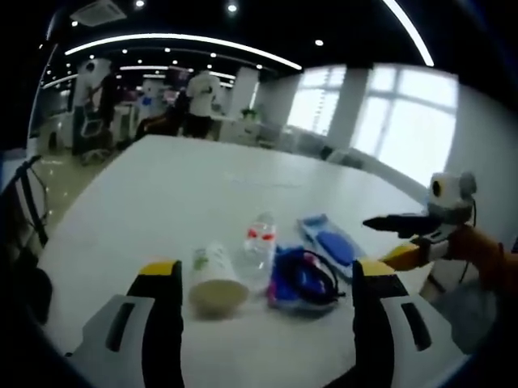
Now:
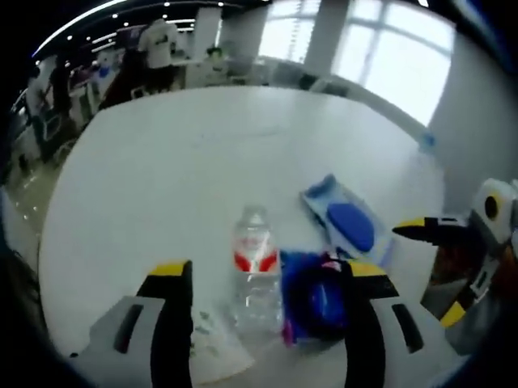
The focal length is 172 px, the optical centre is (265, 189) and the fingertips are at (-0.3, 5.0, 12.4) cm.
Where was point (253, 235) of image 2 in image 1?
[259, 229]
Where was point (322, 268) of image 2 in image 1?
[305, 259]
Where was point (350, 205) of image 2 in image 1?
[337, 235]
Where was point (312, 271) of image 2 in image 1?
[298, 257]
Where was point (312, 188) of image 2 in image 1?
[309, 219]
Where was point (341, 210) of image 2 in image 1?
[329, 237]
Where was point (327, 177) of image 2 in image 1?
[322, 215]
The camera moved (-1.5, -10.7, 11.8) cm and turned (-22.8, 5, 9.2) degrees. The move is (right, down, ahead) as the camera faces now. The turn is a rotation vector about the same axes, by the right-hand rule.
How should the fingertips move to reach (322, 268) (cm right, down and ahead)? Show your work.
In image 1: (305, 259)
Lens distortion: large, but it has little effect on this depth
Without the rotation = (305, 259) rotated by (22.8, -5, -9.2) degrees = (292, 181)
Parallax in y = 181 − 268 = -87 px
Pixels from centre = 181 − 189 = -8 px
Depth = (focal length × move down − pixels from centre × move ahead) ÷ parallax = (172 × (-10.7) − (-8) × 11.8) ÷ (-87) = (-1840.4 − (-94.4)) ÷ (-87) = -1746 ÷ (-87) = 20.1 cm
Right of the camera ≈ 7.4 cm
Down from the camera ≈ 10.4 cm
Offset = (right, down, depth) − fingertips = (7.4, 10.4, 20.1) − (-0.3, 5.0, 12.4) = (7.7, 5.4, 7.7) cm
Between the fingers? no
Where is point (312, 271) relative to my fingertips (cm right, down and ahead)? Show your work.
In image 1: (298, 257)
Lens distortion: large, but it has little effect on this depth
Without the rotation = (298, 257) rotated by (22.8, -5, -9.2) degrees = (285, 181)
Parallax in y = 181 − 271 = -90 px
Pixels from centre = 181 − 189 = -8 px
Depth = (focal length × move down − pixels from centre × move ahead) ÷ parallax = (172 × (-10.7) − (-8) × 11.8) ÷ (-90) = (-1840.4 − (-94.4)) ÷ (-90) = -1746 ÷ (-90) = 19.4 cm
Right of the camera ≈ 5.9 cm
Down from the camera ≈ 10.3 cm
Offset = (right, down, depth) − fingertips = (5.9, 10.3, 19.4) − (-0.3, 5.0, 12.4) = (6.2, 5.3, 7.0) cm
Between the fingers? no
